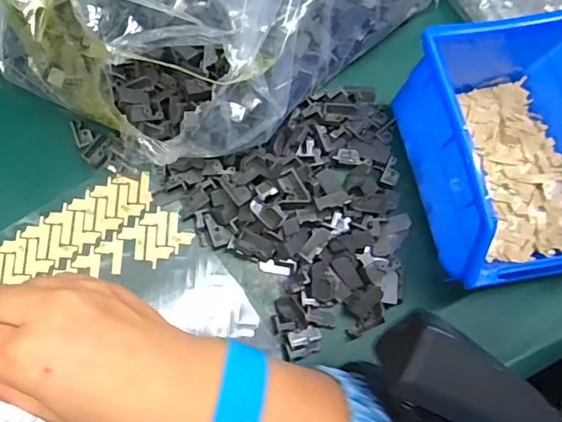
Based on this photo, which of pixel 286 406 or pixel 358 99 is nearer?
pixel 286 406

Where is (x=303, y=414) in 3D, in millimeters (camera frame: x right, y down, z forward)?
(8, 84, 206)

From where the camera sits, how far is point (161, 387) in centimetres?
19.4

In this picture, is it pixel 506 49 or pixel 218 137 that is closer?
pixel 218 137

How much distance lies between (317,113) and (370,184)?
5.6cm

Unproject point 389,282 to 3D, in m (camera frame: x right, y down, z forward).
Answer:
(0.061, 0.043, 0.312)

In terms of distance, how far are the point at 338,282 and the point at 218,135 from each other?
114mm

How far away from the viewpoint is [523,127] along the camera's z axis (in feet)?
1.18

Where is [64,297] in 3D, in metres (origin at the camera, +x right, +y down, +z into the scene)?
(-0.093, 0.037, 0.196)

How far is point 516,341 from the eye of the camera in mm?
325

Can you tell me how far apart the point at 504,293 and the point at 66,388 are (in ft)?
0.89

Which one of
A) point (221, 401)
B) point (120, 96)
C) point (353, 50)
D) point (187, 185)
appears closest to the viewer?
point (221, 401)

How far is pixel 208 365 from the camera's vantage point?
0.680ft

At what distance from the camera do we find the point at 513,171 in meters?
0.35

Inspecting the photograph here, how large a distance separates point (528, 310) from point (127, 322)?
25.3 cm

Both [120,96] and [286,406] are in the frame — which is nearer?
[286,406]

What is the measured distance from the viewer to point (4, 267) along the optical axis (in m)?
0.27

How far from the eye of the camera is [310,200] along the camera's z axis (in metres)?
0.31

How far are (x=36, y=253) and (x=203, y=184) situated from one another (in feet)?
0.37

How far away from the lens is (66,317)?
0.623 feet

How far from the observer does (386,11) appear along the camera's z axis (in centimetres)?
33.9

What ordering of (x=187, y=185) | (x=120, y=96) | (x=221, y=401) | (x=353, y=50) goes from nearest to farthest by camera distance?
(x=221, y=401) → (x=120, y=96) → (x=187, y=185) → (x=353, y=50)

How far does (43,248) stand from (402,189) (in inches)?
9.03
